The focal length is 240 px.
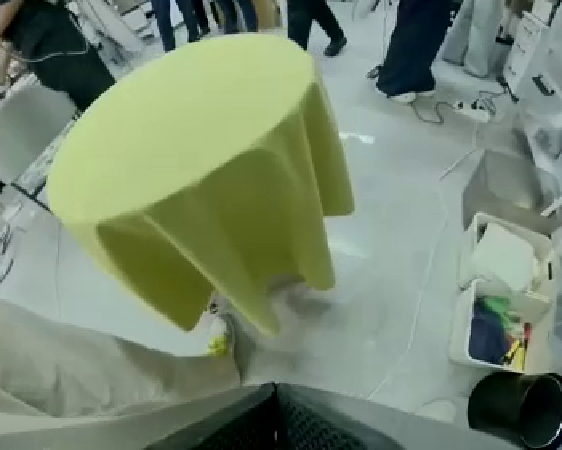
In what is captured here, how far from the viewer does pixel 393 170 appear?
1055 millimetres

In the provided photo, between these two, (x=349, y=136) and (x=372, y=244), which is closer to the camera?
(x=372, y=244)

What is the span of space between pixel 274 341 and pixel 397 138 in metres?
1.126

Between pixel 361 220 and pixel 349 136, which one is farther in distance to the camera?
pixel 349 136

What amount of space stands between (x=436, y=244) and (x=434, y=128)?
727 millimetres

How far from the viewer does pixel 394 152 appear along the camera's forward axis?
1.113 metres

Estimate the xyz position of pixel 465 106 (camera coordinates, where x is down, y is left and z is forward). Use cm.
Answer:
(-75.4, -109.1, 121.4)

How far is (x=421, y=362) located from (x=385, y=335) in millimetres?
154

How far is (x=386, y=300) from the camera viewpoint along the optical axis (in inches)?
30.12

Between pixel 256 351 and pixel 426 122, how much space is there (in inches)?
56.11

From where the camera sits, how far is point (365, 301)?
0.773 m

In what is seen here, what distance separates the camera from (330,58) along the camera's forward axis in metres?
1.761

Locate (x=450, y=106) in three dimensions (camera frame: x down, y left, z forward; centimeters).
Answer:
(-76.4, -102.7, 127.4)

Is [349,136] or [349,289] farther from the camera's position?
[349,136]

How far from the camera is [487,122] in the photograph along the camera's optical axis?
1.167 meters

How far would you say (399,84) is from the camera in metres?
1.257

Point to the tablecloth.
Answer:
(192, 152)

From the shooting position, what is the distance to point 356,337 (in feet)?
2.352
